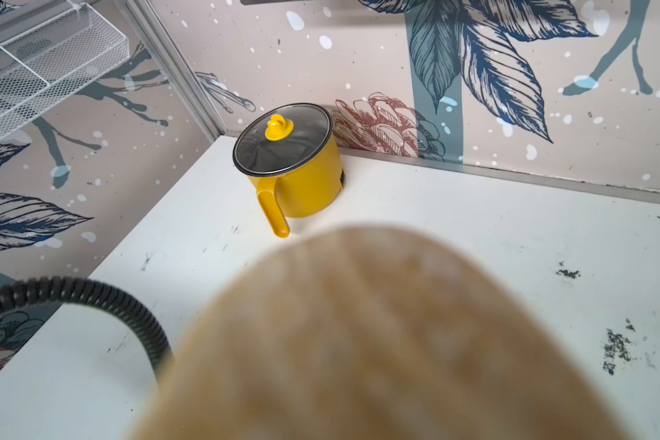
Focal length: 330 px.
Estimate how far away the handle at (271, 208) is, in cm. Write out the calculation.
Physical size ≈ 9.7 cm
Edges: (265, 177), (278, 237)
Apparent size = √((278 - 265)² + (237 - 177)²) = 61 px
Distance = focal length × physical size / apparent size = 330 × 9.7 / 61 = 52.5 cm
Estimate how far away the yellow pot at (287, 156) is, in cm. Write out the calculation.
Physical size ≈ 14.0 cm
Edges: (255, 187), (334, 141)
Apparent size = √((334 - 255)² + (187 - 141)²) = 91 px
Distance = focal length × physical size / apparent size = 330 × 14.0 / 91 = 50.8 cm
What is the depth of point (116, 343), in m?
0.51
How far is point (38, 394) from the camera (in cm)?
48.4
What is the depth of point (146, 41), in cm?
70.0
